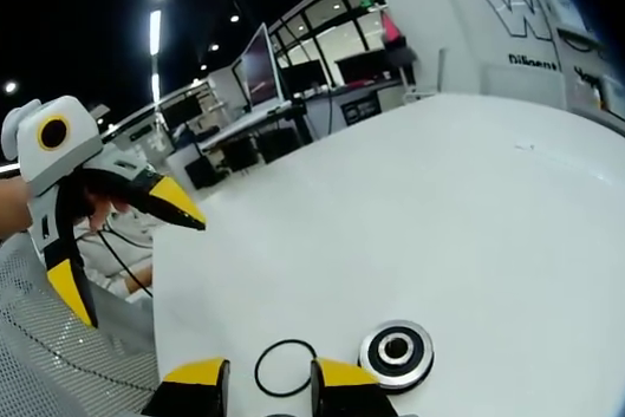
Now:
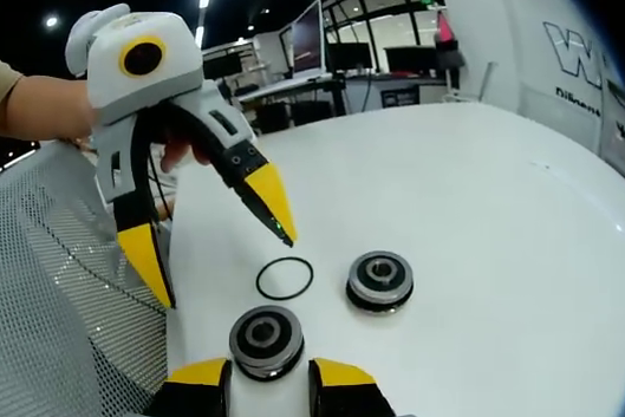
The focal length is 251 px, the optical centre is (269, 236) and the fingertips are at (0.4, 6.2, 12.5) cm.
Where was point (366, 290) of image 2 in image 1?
[382, 376]
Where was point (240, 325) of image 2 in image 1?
out of view
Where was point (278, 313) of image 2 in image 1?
out of view
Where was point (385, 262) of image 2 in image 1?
[398, 337]
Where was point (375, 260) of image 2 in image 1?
[386, 335]
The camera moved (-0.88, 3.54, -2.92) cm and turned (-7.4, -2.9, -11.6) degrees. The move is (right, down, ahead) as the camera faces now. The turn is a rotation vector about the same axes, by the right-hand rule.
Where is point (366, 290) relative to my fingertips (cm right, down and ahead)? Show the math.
Same point in image 1: (382, 376)
Lens distortion: too large to triangulate
Estimated depth ≈ 13.6 cm
Right of the camera ≈ 5.6 cm
Down from the camera ≈ 3.1 cm
Offset = (right, down, depth) − fingertips = (5.6, 3.1, 13.6) − (0.4, 6.2, 12.5) = (5.2, -3.1, 1.1) cm
Would the fingertips close on that exact spot? no
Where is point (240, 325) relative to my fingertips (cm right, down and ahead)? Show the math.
Same point in image 1: out of view, so can't triangulate
Estimated depth ≈ 13.8 cm
Right of the camera ≈ -1.7 cm
Down from the camera ≈ 5.2 cm
Offset = (right, down, depth) − fingertips = (-1.7, 5.2, 13.8) − (0.4, 6.2, 12.5) = (-2.1, -1.0, 1.3) cm
Would the fingertips close on that exact spot? maybe
